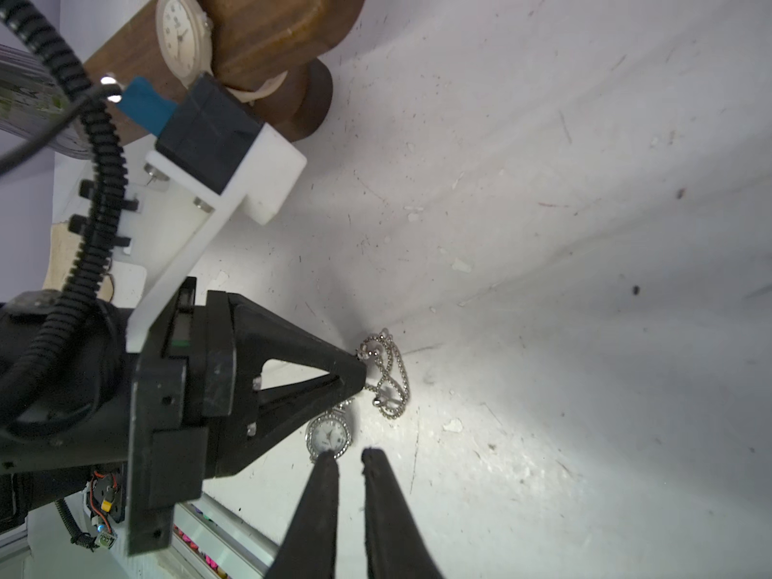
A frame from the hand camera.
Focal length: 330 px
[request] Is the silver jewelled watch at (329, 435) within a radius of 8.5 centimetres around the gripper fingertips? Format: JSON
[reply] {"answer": false}
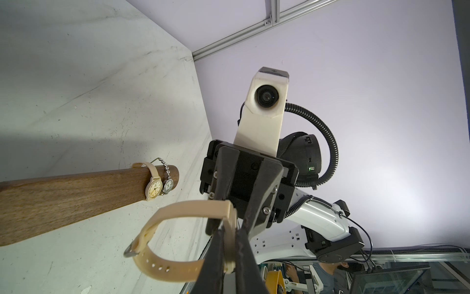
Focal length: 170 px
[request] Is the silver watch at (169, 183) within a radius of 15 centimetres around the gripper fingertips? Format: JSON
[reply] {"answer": false}
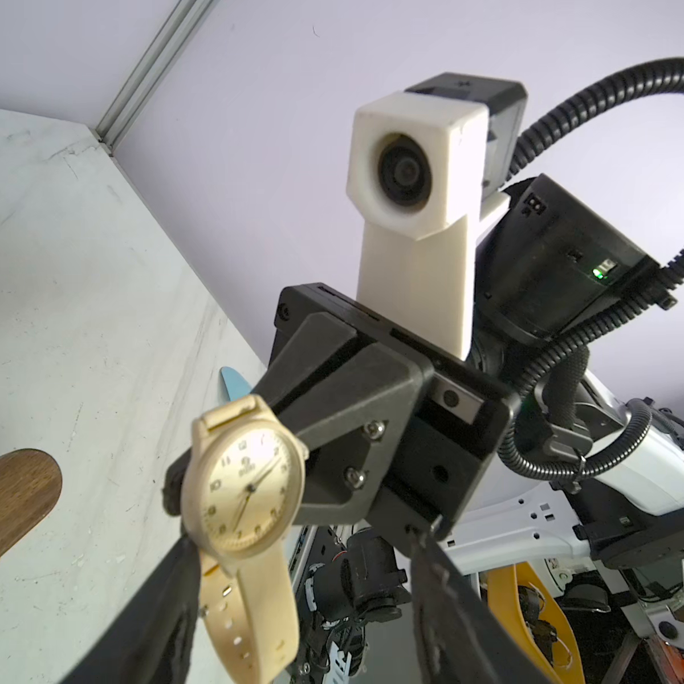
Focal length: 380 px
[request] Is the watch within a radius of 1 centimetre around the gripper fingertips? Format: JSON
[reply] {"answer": false}
